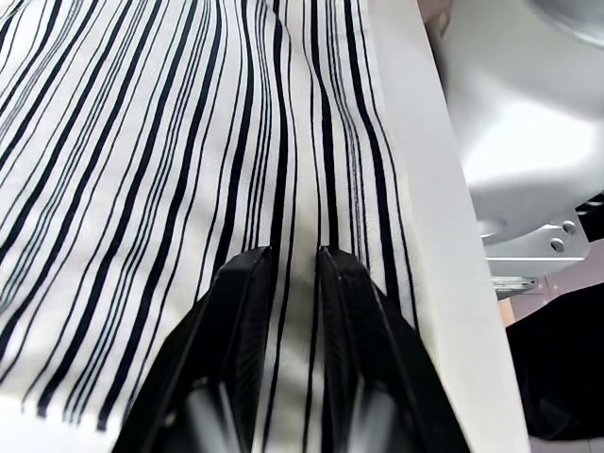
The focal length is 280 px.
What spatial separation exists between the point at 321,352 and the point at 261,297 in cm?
3.1

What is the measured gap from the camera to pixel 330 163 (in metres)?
0.120

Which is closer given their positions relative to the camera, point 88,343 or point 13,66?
point 88,343

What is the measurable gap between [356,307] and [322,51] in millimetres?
145

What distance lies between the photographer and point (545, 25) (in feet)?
0.311

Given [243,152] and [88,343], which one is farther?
[243,152]

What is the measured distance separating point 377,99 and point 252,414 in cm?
13.4

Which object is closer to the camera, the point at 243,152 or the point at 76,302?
the point at 76,302

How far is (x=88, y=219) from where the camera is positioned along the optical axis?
0.331ft

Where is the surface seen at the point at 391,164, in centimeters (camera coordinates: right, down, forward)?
(3.5, -3.2, 11.6)

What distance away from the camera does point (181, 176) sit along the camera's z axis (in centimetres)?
11.2

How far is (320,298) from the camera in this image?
98mm

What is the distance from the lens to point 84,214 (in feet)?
0.333

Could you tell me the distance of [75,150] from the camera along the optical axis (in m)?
0.114

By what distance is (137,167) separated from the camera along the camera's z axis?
11.2 cm

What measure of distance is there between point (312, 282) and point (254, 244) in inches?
1.04

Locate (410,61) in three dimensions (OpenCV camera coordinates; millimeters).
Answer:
(54, -92, 145)

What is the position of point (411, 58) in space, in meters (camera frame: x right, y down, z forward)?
(0.054, -0.094, 0.146)

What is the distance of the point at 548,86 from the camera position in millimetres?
109

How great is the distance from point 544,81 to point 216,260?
14.0 centimetres

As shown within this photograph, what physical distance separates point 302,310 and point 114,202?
0.079 m
